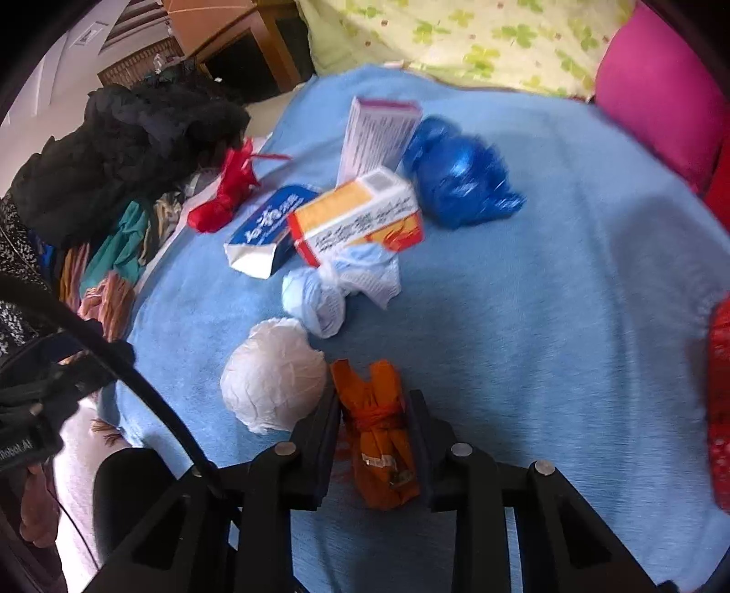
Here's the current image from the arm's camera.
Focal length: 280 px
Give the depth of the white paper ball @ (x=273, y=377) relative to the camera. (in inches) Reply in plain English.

Looks like 4.9 inches.

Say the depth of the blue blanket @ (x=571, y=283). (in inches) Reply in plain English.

Its depth is about 5.3 inches.

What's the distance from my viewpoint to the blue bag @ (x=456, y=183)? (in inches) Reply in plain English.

Maybe 5.7 inches.

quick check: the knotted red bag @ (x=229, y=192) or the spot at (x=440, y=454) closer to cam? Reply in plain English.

The spot at (x=440, y=454) is in front.

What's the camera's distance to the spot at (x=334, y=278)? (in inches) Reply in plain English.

Approximately 6.3 inches.

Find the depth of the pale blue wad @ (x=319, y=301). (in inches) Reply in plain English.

Close to 6.2 inches.

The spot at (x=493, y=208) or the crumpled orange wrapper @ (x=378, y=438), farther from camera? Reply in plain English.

Probably the spot at (x=493, y=208).

